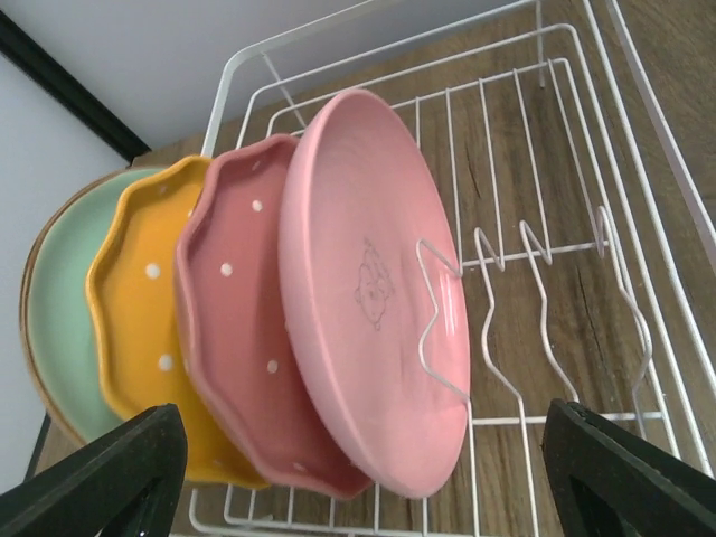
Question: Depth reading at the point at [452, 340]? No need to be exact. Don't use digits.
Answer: Twenty-nine centimetres

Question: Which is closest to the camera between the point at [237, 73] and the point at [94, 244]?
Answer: The point at [94, 244]

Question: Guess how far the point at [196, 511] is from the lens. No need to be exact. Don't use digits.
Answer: Thirty-three centimetres

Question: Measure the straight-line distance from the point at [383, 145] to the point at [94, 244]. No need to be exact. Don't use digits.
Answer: Sixteen centimetres

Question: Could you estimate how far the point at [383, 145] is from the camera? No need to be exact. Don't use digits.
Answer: Twenty-five centimetres

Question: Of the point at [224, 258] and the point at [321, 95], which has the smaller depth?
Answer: The point at [224, 258]

